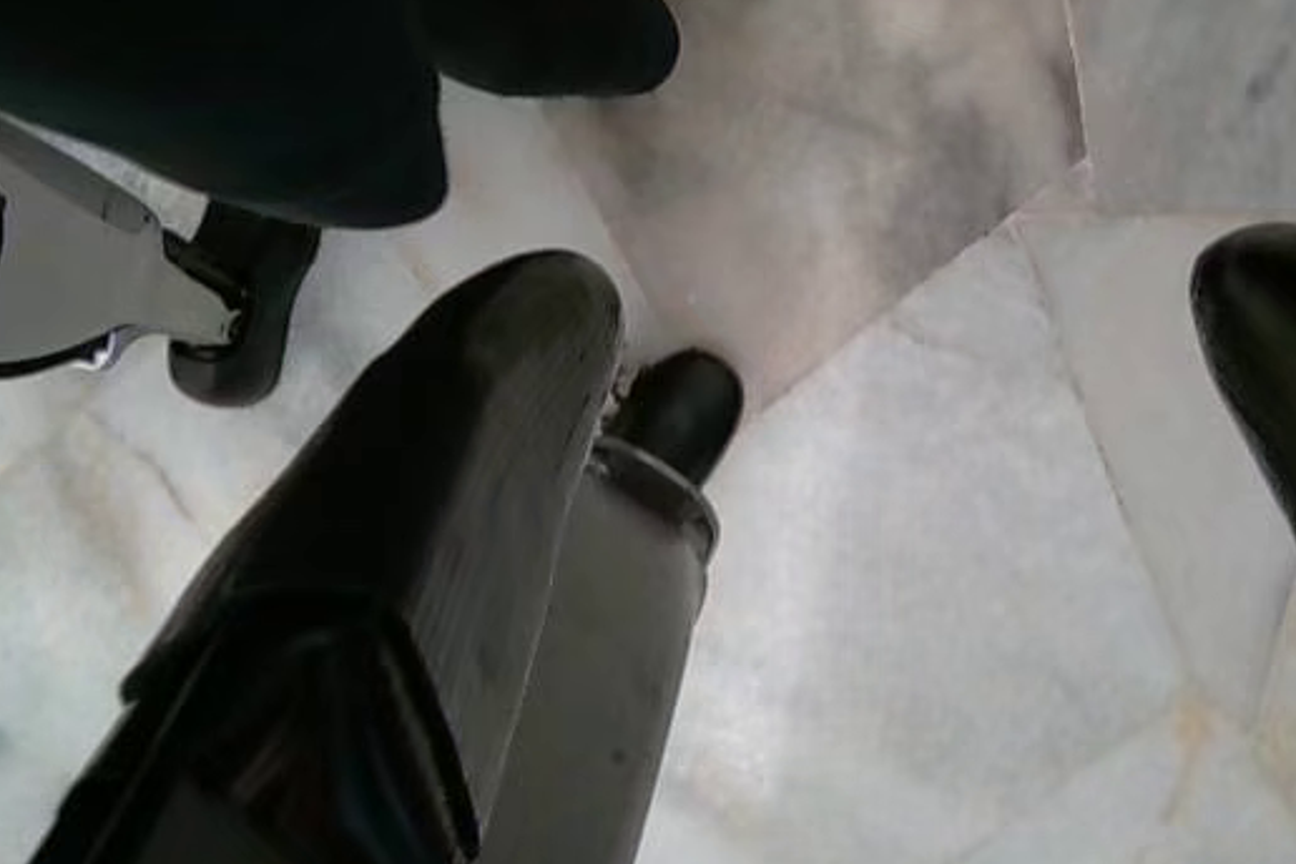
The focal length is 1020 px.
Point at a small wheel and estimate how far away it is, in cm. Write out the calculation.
Position in the image: (681, 405)
Edges: (637, 380), (732, 436)
Span in the image = sqrt((732 - 637)**2 + (436 - 380)**2) = 110 px
Real span ~ 6.8 cm
Distance from the camera = focal length * real span / span in the image = 1020 * 6.8 / 110 = 63.1 cm
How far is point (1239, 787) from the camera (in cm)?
67.2
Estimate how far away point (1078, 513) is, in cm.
65.5
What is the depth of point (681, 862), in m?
0.68
